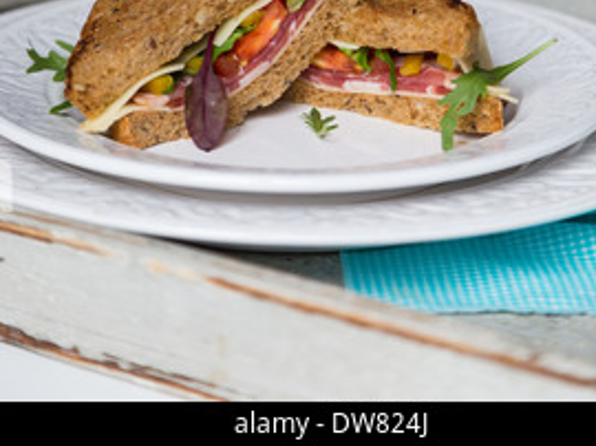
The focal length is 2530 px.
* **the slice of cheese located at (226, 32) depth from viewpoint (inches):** 35.6
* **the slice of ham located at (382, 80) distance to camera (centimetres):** 91.8
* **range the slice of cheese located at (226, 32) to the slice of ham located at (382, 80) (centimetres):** 6.1
